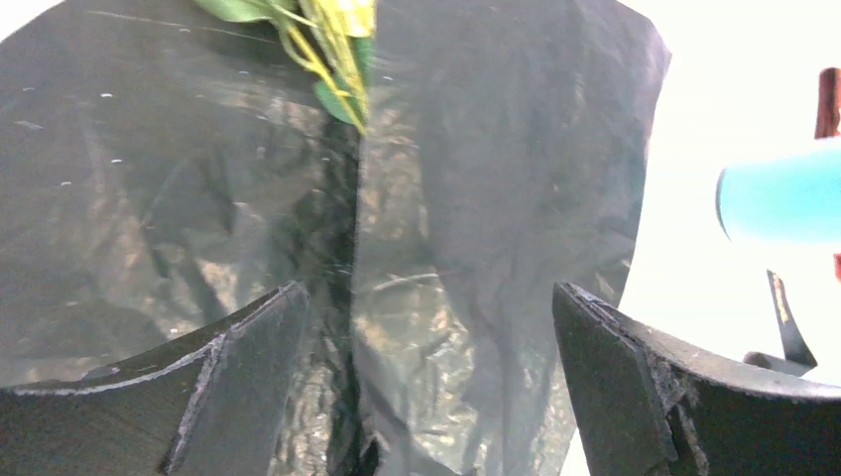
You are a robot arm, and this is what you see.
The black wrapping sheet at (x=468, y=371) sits 0.206 meters from the camera.
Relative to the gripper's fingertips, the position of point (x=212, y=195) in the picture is higher.
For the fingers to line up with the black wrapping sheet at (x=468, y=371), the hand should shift 0.020 meters right.
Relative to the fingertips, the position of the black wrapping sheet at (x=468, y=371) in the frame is lower.
